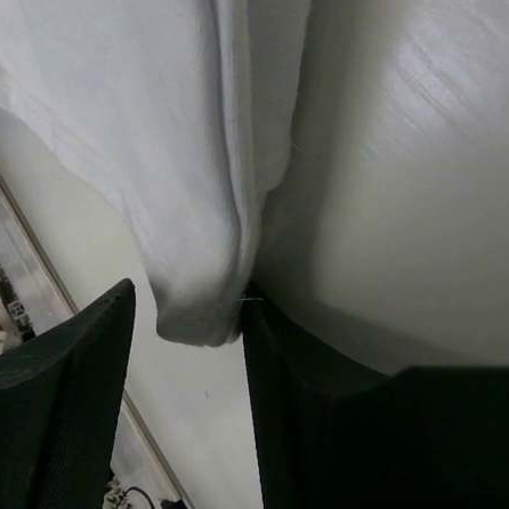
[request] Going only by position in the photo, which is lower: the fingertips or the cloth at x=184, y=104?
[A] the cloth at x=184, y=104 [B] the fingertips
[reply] [B] the fingertips
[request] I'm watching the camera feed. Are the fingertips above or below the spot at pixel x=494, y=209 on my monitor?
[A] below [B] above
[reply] [A] below
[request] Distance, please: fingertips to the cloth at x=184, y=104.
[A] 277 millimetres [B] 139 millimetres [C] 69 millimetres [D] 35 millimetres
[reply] [C] 69 millimetres
